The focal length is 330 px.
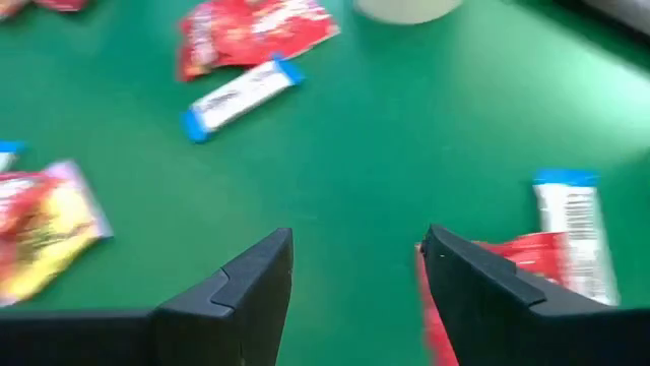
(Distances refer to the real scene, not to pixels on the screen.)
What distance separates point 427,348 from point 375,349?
30mm

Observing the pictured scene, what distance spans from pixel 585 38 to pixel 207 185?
325 mm

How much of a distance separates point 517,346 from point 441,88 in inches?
9.11

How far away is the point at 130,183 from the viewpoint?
24.4cm

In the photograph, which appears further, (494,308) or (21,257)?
(21,257)

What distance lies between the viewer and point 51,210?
0.740 feet

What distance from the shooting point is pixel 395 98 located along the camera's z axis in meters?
0.26

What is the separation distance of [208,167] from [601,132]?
28.8 centimetres

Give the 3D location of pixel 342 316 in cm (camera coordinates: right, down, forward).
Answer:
(0.7, 8.0, 20.1)

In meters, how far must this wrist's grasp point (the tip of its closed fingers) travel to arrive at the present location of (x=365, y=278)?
0.11

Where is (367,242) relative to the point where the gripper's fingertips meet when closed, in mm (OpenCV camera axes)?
(13, 20, 108)

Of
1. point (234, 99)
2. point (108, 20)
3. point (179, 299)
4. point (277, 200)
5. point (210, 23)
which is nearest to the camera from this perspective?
point (179, 299)

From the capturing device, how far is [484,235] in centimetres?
21.4

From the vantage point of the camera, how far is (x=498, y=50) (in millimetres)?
271

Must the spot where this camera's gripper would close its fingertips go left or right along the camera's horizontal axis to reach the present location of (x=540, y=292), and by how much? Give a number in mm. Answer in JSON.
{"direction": "right", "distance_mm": 30}

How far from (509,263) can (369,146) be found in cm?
17.3

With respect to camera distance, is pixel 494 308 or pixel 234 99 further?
pixel 234 99

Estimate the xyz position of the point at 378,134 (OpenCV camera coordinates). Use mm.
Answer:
(35, -37, 248)

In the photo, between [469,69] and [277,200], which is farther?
[469,69]

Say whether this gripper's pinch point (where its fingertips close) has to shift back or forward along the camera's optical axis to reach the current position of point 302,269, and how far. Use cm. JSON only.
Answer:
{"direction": "forward", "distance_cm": 10.4}

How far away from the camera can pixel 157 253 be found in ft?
0.73

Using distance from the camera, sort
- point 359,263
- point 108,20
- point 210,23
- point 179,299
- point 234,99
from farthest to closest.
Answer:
1. point 108,20
2. point 210,23
3. point 234,99
4. point 359,263
5. point 179,299

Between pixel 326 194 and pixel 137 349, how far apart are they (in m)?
0.20

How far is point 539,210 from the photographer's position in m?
0.22

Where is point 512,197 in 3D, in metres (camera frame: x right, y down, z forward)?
(0.123, 0.009, 0.223)

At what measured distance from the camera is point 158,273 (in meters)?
0.22

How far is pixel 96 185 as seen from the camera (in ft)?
0.80
